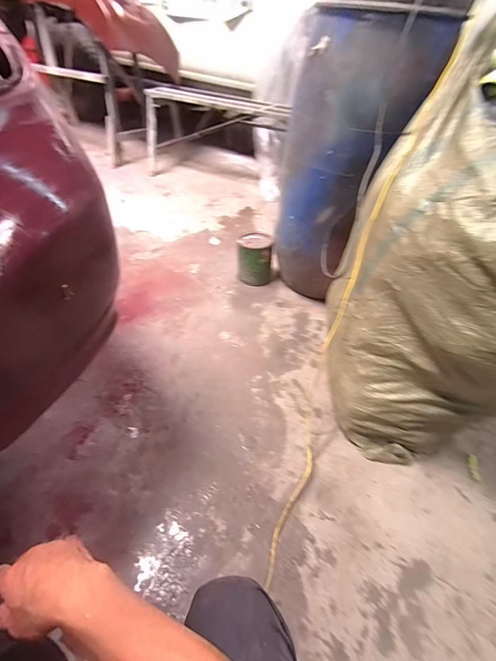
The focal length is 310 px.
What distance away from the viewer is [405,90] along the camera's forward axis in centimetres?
76.3

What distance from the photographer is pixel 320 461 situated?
35.60 inches

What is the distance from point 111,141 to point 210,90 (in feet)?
2.395

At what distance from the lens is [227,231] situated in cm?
175.9

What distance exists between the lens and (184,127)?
216.5cm

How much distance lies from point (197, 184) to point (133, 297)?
3.875ft

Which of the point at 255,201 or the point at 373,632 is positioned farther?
the point at 255,201

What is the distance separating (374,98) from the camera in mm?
798

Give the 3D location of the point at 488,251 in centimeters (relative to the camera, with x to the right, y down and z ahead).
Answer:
(42.6, -14.0, 55.8)

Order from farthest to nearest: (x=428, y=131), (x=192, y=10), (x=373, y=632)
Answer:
(x=192, y=10), (x=428, y=131), (x=373, y=632)

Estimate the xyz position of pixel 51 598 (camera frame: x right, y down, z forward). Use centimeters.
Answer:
(-20.1, 27.4, 32.1)

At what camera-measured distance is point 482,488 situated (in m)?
0.886

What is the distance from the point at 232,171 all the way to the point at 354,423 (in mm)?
2084

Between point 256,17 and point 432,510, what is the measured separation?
2337 millimetres

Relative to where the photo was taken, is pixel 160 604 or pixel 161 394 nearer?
pixel 160 604

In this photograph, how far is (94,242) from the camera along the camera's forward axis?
535 mm

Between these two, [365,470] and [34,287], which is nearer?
[34,287]

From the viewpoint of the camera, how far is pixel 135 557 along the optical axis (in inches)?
27.69

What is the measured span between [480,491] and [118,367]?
1159 mm

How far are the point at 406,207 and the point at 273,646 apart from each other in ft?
2.664

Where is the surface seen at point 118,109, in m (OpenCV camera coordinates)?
(-0.858, -1.461, 2.072)

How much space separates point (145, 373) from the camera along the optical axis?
1.079 m

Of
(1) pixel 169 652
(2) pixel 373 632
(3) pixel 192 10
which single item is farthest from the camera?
(3) pixel 192 10
